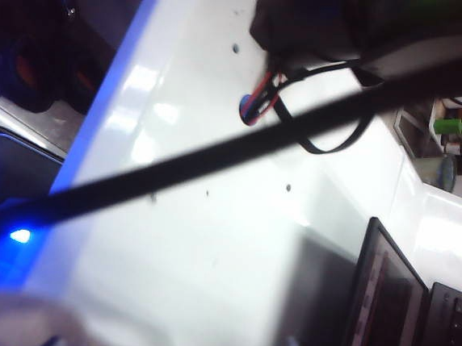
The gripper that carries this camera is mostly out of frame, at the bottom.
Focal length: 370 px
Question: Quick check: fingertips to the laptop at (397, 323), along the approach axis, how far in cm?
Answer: 17.8 cm

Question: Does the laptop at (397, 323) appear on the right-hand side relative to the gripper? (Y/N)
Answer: Y

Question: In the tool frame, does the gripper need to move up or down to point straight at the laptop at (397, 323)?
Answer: down

